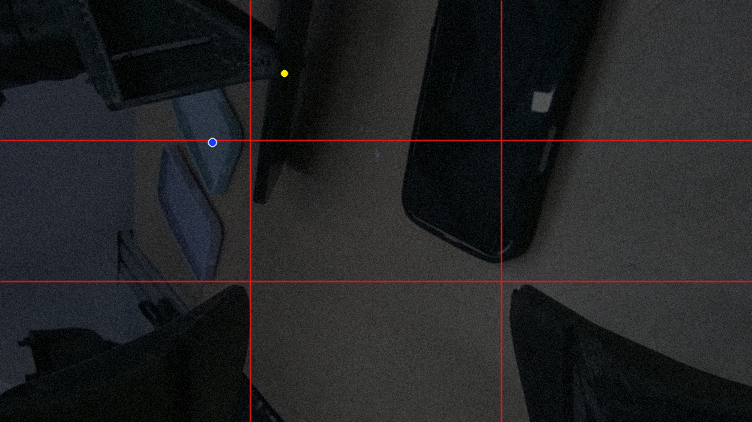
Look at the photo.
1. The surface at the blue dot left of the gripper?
yes
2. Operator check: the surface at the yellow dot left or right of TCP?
left
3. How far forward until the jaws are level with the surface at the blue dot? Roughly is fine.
~0.27 m
